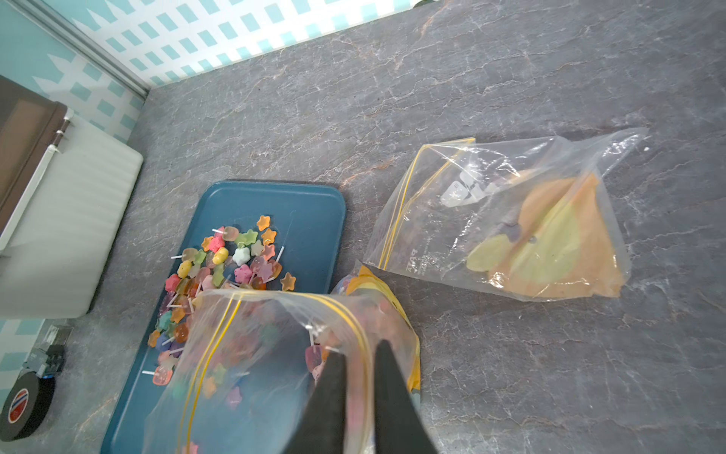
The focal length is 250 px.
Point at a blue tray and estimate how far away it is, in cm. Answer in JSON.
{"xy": [306, 209], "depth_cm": 35.6}
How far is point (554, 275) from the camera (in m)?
0.227
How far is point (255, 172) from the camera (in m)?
0.424
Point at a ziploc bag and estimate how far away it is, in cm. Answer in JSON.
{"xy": [497, 216], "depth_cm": 27.2}
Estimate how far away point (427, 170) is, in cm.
31.4
